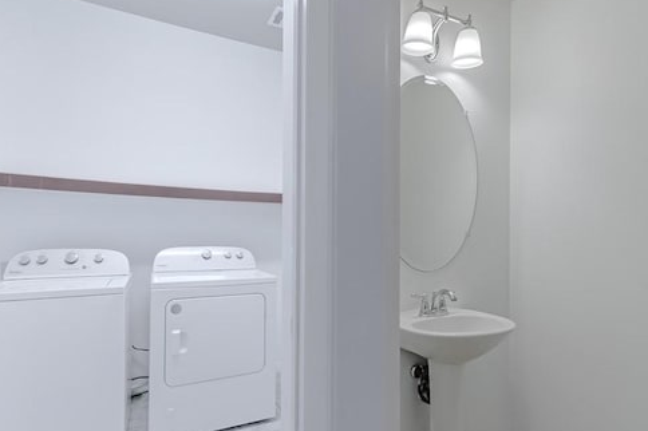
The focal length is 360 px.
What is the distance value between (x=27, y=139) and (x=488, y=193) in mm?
2617

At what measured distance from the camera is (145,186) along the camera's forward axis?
87.5 inches

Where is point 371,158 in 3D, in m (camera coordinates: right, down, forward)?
(0.11, -0.13, 0.84)

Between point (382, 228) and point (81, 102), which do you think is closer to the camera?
point (382, 228)

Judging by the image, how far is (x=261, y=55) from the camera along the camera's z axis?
2.83 meters

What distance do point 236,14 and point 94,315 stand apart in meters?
1.94

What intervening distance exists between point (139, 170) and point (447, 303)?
2085mm

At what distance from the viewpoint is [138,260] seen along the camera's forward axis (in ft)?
7.89

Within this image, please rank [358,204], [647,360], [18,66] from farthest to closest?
[18,66], [647,360], [358,204]

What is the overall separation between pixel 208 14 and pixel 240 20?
199 millimetres

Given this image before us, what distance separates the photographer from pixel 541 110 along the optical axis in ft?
5.77

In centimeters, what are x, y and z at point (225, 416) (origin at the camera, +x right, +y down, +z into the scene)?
(-56, 117, 205)

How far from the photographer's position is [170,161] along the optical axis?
8.35 ft

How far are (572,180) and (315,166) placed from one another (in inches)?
53.7

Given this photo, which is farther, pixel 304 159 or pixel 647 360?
pixel 647 360

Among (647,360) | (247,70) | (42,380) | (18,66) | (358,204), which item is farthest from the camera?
(247,70)

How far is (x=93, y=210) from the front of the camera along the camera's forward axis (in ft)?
7.56

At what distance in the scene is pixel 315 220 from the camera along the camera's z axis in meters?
0.90

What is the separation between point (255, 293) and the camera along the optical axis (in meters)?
2.15

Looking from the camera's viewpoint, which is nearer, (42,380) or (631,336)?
(631,336)

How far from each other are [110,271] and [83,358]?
58 cm

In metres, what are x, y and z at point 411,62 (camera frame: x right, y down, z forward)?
(0.41, -0.71, 1.69)

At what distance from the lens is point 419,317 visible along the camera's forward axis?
155 cm
